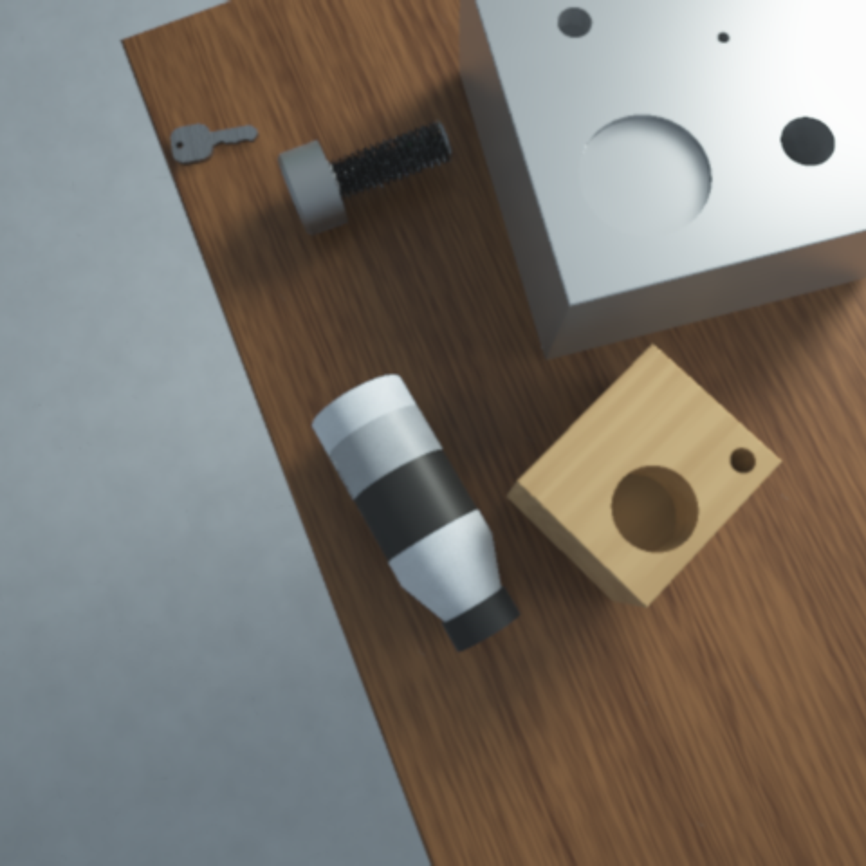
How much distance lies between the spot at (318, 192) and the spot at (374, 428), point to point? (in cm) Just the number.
11.1
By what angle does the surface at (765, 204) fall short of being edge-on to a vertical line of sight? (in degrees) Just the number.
90
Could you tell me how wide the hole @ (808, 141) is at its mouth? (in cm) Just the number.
2.2
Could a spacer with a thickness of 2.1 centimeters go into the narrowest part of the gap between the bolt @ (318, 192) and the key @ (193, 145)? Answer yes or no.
yes
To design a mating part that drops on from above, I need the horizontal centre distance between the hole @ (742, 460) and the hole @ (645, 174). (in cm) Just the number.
11.4
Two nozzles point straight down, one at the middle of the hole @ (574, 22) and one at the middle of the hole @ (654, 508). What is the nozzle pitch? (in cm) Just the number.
19.5
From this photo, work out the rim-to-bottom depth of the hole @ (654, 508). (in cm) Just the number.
2.8
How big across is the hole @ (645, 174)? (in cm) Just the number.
5.1
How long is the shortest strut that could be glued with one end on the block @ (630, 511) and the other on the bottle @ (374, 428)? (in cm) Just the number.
1.6
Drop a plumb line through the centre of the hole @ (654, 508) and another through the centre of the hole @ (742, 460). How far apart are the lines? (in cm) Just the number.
3.8
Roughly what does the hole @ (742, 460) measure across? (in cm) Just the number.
1.0
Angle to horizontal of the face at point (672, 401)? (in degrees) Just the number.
0
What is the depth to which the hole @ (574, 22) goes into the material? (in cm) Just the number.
1.0
